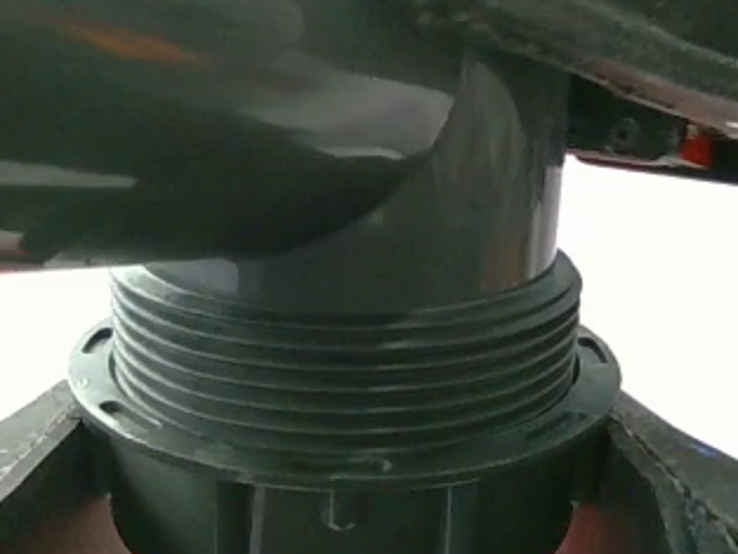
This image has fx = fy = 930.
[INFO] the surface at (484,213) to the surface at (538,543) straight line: 1.5 in
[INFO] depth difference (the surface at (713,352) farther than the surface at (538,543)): 26.5 in
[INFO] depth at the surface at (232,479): 3.7 in
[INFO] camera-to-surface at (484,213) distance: 3.7 in
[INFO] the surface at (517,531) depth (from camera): 4.0 in
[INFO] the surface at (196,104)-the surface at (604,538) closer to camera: The surface at (196,104)
